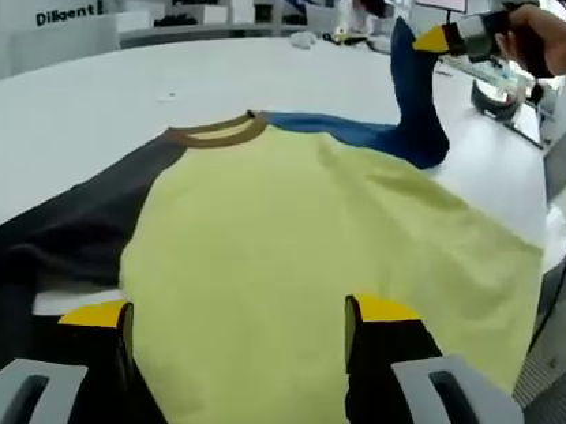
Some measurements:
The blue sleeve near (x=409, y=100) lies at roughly 13.0 in from the camera.
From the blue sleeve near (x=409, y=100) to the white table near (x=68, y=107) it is 21.4 in.
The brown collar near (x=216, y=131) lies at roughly 13.7 in from the camera.
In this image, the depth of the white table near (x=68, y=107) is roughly 14.9 in.
